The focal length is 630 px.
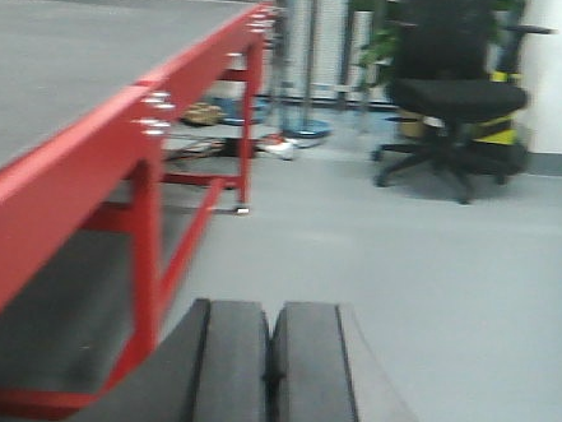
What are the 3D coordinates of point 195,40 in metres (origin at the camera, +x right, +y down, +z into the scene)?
(-0.198, -0.397, 1.459)

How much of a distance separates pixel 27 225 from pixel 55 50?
747 millimetres

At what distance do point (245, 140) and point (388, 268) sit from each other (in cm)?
72.4

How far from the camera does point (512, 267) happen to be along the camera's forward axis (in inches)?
85.01

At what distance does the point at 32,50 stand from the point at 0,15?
568 millimetres

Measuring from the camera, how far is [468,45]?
9.660ft

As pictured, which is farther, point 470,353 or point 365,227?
point 365,227

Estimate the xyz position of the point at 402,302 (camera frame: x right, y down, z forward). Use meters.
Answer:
(0.365, 0.277, 1.916)

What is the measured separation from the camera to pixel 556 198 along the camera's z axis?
276.2 cm

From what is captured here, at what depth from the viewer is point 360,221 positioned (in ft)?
8.106

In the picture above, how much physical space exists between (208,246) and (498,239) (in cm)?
106.6

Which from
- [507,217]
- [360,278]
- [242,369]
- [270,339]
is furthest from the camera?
[507,217]

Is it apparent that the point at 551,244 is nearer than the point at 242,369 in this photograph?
No

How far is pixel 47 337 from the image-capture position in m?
1.660

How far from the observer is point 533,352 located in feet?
5.587

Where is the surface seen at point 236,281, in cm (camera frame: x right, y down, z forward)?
(-14.1, 22.3, 199.9)

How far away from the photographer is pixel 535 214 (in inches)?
101.68

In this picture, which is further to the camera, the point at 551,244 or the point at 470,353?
the point at 551,244

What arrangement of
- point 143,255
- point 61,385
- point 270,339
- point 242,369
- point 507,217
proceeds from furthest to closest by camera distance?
point 507,217
point 61,385
point 143,255
point 270,339
point 242,369

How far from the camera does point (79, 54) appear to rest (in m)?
1.180

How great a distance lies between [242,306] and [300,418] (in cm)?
2.8

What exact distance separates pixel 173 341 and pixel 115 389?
1.5 centimetres

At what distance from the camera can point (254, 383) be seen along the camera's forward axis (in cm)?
9.0
